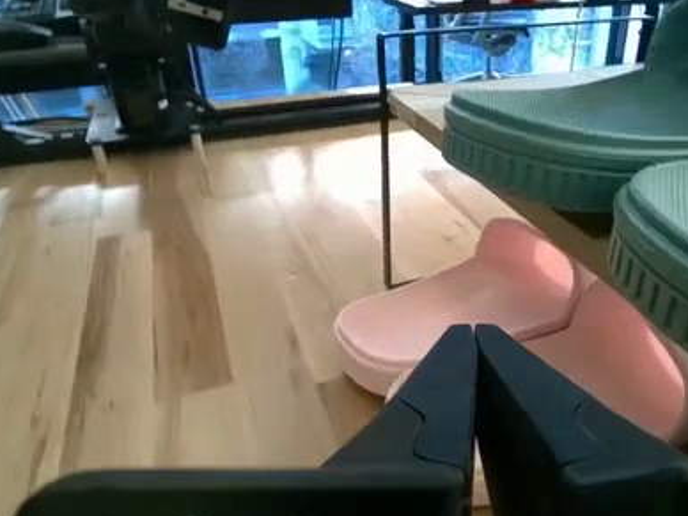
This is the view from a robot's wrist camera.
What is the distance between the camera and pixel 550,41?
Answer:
That's 347.3cm.
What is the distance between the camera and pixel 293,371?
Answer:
That's 35.8cm.
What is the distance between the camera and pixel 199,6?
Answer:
That's 55.3cm.
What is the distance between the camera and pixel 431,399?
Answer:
That's 7.2cm.
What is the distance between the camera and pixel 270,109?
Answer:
That's 77.6cm.
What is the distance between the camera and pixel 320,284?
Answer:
That's 43.8cm.
